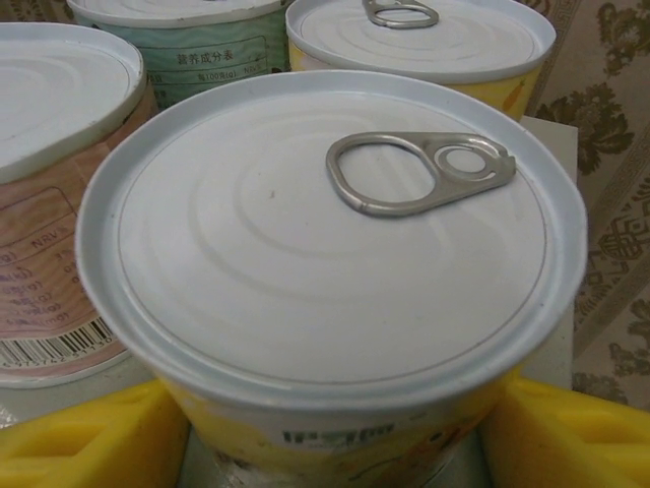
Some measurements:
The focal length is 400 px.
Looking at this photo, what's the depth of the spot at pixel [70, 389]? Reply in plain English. The camera sees the spot at pixel [70, 389] at a depth of 10.1 cm.
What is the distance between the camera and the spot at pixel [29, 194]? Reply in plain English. Seen from the camera, the spot at pixel [29, 194] lies at a depth of 6.8 cm.
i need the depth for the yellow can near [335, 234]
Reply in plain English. The camera sees the yellow can near [335, 234] at a depth of 5.7 cm.
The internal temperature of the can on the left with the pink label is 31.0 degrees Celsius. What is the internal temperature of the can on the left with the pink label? The internal temperature of that can is 31.0 degrees Celsius.
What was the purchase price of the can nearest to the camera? The purchase price of that can cannot be determined from the photo.
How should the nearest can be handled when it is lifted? Grip both sides evenly and keep it upright.
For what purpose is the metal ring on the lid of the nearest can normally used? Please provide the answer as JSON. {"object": "metal pull ring", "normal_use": "pulling open the lid of the can"}
